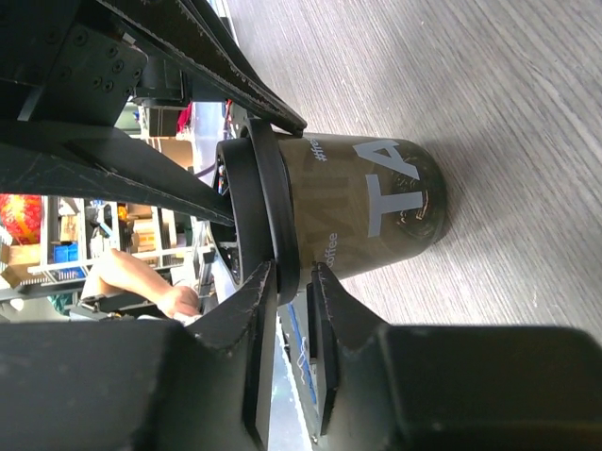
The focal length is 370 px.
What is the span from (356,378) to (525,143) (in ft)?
0.454

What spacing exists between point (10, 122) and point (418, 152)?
17.0 cm

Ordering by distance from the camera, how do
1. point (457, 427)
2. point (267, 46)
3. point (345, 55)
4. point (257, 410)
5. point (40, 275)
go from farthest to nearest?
point (40, 275) > point (267, 46) > point (345, 55) > point (257, 410) > point (457, 427)

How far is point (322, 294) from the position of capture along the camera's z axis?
10.5 cm

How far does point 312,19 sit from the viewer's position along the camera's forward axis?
11.88 inches

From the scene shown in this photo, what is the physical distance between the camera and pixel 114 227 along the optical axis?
358.4cm

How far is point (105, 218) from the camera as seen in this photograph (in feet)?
12.098

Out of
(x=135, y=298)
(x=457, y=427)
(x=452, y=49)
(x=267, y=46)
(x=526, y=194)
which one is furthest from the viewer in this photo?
(x=135, y=298)

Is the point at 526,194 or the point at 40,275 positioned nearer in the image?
the point at 526,194

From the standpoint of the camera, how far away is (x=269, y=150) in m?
0.140

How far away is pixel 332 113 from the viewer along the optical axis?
289 mm

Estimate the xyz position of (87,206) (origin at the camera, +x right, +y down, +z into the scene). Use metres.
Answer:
(-2.115, -0.192, 3.636)

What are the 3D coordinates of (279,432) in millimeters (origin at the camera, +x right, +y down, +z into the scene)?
(-31, 297, 526)

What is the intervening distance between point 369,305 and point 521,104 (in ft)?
0.551

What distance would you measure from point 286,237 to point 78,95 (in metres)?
0.102

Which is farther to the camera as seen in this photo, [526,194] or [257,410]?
[526,194]

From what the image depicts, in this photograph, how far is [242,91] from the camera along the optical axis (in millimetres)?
142

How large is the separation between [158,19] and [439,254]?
0.545 ft

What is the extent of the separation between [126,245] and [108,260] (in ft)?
9.311

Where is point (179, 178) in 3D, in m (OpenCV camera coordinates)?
(-0.056, -0.021, 0.169)

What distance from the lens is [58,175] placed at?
127mm

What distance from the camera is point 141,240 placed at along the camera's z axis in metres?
3.672

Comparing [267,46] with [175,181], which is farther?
[267,46]
